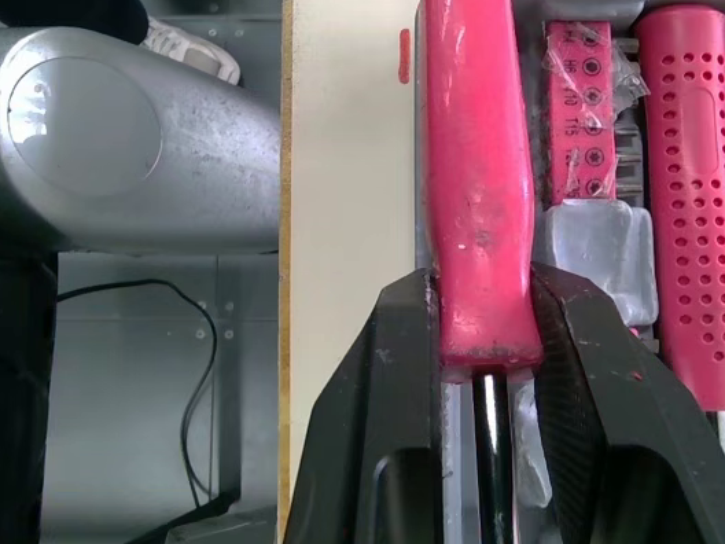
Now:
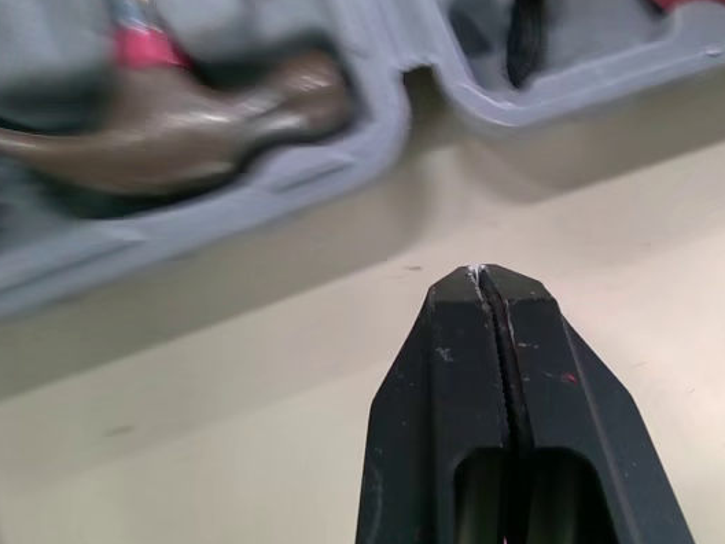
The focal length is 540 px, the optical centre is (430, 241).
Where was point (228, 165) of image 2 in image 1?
out of view
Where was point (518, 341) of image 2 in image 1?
on the gripper
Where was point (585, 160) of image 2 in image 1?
out of view
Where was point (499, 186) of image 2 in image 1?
out of view
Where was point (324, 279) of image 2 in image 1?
out of view
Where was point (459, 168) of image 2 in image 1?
out of view
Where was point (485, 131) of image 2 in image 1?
out of view
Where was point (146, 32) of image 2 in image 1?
out of view
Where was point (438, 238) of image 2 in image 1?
out of view
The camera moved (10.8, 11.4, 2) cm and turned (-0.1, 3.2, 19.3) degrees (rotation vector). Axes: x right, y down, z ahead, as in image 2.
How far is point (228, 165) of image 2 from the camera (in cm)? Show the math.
In image 1: out of view, so can't triangulate
Depth ~ 10.1 cm
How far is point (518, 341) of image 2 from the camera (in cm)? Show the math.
In image 1: it moves with the camera, so can't triangulate
Depth ~ 7.0 cm
